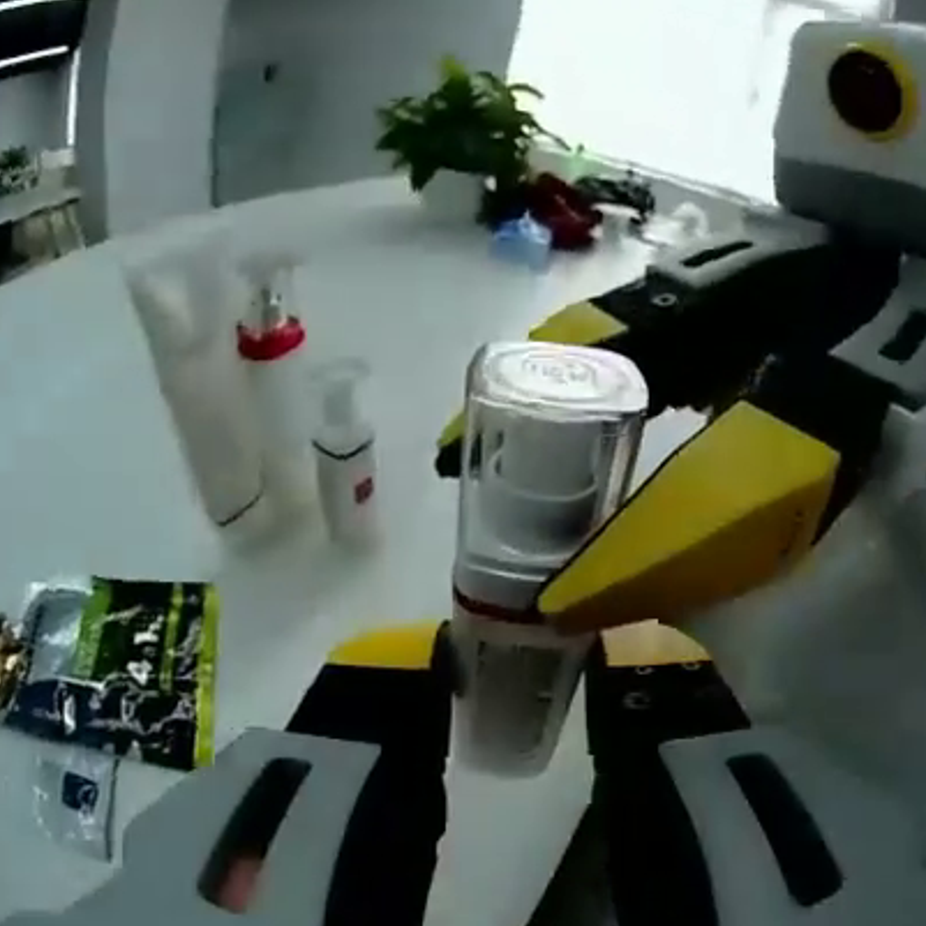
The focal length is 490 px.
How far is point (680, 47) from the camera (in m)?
1.595
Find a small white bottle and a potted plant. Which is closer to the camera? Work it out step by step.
Small white bottle: at (345, 432), depth ≈ 23.8 cm
Potted plant: at (458, 137), depth ≈ 80.4 cm
Compare the depths: 23.8 < 80.4
Closer to the camera: small white bottle
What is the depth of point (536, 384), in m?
0.069
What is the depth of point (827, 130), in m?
0.096
